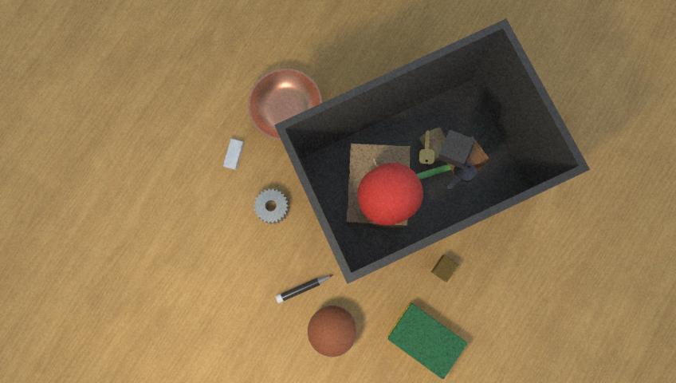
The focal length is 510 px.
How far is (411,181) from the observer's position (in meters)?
0.590

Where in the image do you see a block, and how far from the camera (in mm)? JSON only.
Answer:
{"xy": [233, 154], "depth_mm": 749}

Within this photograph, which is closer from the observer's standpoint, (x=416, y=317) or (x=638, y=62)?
(x=416, y=317)

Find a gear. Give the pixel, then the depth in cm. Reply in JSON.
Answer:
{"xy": [265, 203], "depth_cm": 72.6}

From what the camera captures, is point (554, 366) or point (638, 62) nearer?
point (554, 366)

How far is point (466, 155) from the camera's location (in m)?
0.609

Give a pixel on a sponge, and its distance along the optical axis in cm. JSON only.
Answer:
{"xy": [426, 340], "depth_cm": 68.8}

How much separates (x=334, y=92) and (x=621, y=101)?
0.425 m

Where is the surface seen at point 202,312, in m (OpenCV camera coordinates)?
(-0.195, 0.173, 0.730)

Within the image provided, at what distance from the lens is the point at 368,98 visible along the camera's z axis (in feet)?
2.045

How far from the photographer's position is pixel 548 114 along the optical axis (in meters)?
0.584

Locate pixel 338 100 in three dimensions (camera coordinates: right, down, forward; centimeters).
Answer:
(0.0, -10.6, 59.2)

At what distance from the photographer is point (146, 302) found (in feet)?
2.411

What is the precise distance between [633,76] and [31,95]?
91.4 centimetres

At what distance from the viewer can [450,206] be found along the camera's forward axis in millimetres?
736

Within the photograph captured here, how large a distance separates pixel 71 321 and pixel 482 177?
0.631 m

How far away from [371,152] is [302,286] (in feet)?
0.702

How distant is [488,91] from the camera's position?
2.365 ft

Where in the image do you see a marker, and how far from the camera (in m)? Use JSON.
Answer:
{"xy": [301, 289], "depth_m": 0.718}

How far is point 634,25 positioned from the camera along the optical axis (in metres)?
0.768

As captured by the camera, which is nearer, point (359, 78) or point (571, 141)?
point (571, 141)
